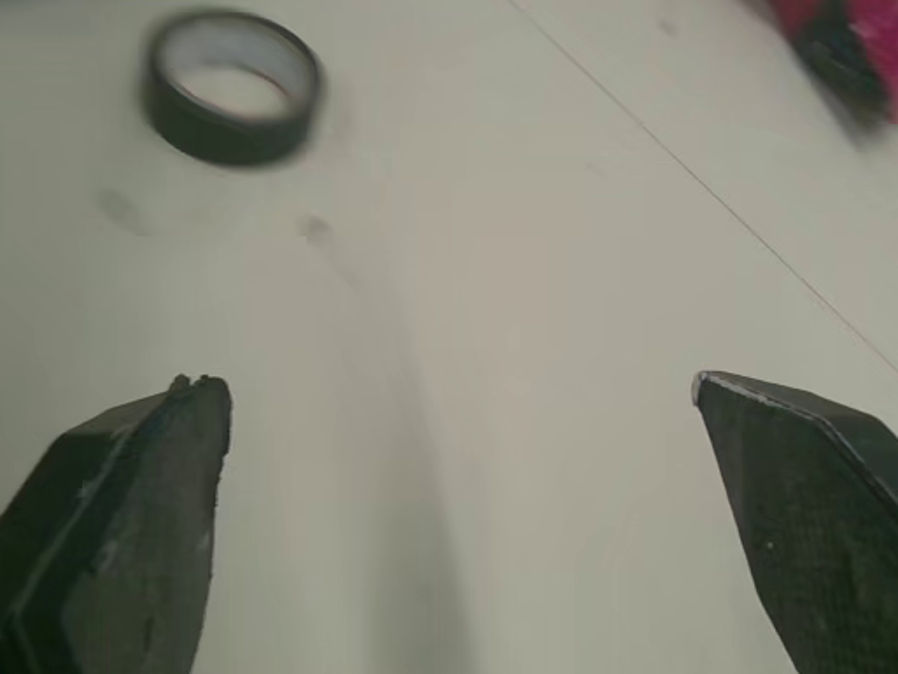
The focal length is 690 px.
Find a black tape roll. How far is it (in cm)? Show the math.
Pixel: (214, 39)
Opposite edges: (146, 76), (318, 100)
Apparent span = sqrt((318 - 146)^2 + (100 - 76)^2) = 174 px
Physical span ≈ 4.8 cm
Distance from the camera = focal length * physical span / apparent span = 690 * 4.8 / 174 = 19.0 cm
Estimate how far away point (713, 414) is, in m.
0.097
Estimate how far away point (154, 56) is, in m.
0.194
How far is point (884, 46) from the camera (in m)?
0.311
